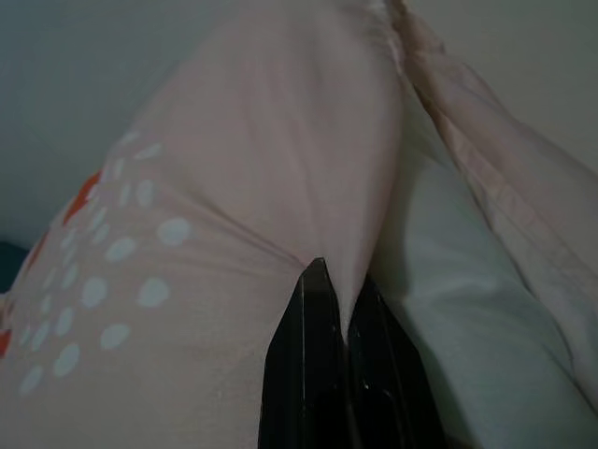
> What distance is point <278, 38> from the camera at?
15.8 cm.
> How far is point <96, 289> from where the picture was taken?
15.5 cm.
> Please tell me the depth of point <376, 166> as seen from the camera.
10.6 cm.
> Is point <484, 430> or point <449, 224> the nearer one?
Point <484, 430>.
